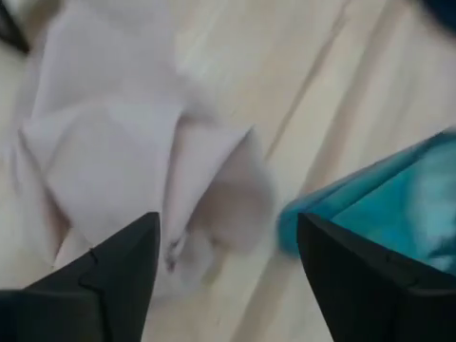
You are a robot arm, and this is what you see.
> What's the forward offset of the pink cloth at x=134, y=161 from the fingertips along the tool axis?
7.9 cm
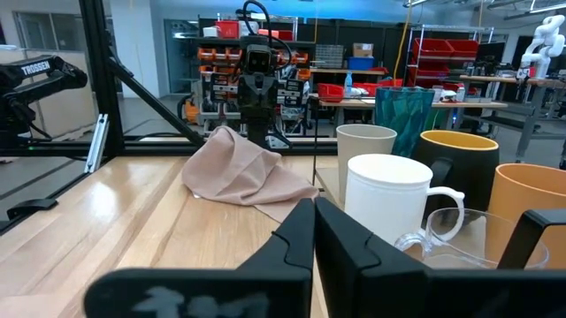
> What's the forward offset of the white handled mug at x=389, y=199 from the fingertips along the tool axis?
14.1 cm
